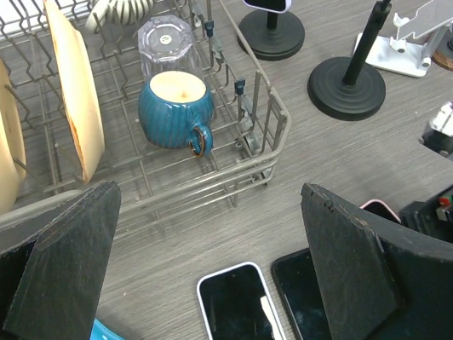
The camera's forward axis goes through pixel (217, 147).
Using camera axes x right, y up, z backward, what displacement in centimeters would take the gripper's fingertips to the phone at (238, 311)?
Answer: (2.6, -15.6, -20.4)
